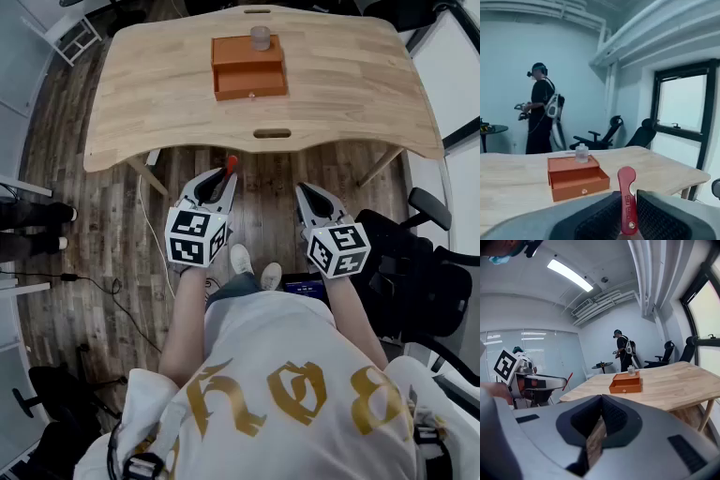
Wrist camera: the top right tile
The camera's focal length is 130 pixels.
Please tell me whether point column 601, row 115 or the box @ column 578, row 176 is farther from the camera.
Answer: point column 601, row 115
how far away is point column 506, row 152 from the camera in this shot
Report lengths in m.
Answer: 2.06 m
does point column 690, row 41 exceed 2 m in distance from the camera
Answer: no
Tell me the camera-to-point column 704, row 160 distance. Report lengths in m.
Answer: 1.01 m
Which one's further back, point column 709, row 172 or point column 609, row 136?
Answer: point column 609, row 136
